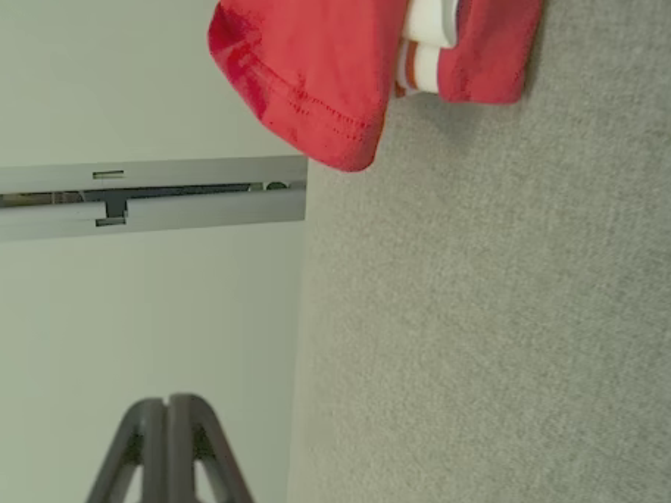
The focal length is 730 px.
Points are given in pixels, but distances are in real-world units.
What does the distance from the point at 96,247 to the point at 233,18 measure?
1.800ft

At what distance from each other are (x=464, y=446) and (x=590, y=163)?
0.109 metres

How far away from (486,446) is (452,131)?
0.111m

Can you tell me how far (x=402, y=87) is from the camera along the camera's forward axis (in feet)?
0.859

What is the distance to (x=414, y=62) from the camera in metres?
0.251

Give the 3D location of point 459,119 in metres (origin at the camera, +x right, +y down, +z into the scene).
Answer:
(0.041, -0.045, 0.281)

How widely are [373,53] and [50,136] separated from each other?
61.7 cm

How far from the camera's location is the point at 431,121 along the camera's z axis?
300 mm

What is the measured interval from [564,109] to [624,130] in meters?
0.024

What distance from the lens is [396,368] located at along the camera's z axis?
1.081 ft

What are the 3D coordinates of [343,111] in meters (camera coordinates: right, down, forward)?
(0.001, -0.047, 0.263)

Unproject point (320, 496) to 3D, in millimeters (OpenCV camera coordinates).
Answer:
(-8, 148, 438)

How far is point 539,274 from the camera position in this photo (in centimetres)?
23.9

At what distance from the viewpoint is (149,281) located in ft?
2.808

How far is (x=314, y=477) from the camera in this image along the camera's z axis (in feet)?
1.481

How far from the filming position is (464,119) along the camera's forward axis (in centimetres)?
27.7

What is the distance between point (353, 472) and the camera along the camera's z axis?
383 millimetres
